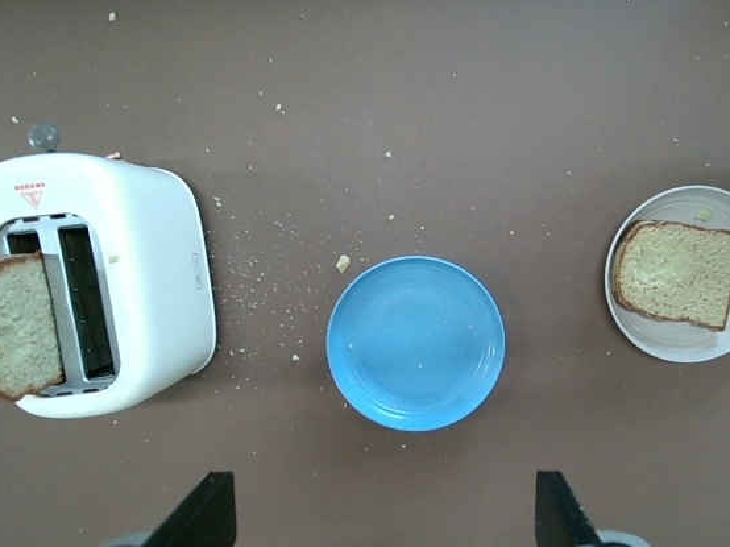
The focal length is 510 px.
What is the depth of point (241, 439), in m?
0.600
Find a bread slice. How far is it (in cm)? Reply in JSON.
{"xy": [676, 269], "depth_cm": 56.7}
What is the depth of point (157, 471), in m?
0.601
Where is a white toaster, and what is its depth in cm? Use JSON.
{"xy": [115, 224], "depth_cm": 41.2}
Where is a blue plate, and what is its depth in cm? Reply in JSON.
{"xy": [417, 336], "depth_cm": 58.5}
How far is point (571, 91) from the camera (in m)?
0.565
